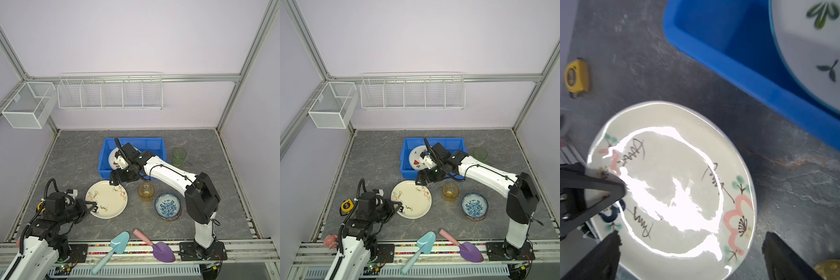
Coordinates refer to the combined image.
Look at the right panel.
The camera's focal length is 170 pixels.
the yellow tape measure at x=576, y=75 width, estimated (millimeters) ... 57
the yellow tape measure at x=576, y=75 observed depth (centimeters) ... 34.7
